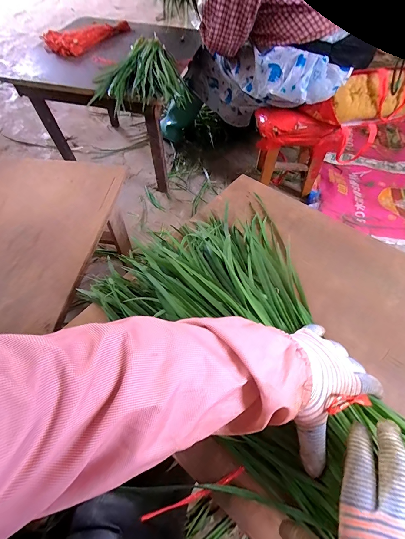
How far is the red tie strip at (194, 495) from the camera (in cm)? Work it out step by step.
Endpoints: (141, 521), (244, 469)
True size ≈ 12.5 cm
Apparent size = √((244 − 141)² + (521 − 469)²) = 115 px
Focal length ≈ 270 px
Depth = focal length × true size / apparent size = 270 × 12.5 / 115 = 29.3 cm
